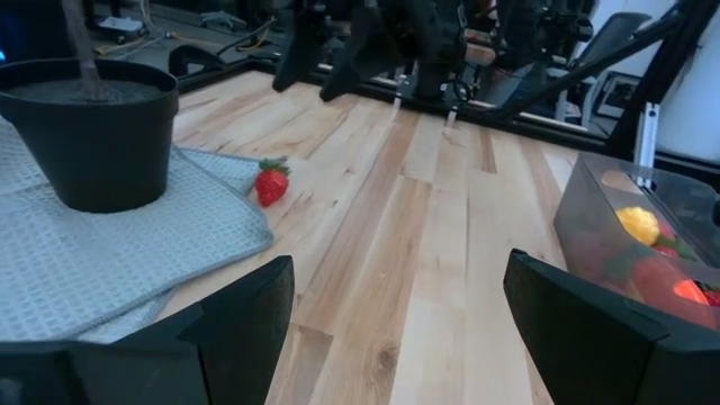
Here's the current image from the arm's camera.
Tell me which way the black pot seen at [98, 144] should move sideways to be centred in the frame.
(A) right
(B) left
A
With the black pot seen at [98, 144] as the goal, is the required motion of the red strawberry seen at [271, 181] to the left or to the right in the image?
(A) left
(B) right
A
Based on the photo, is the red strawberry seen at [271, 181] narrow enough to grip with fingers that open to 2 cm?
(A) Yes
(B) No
B
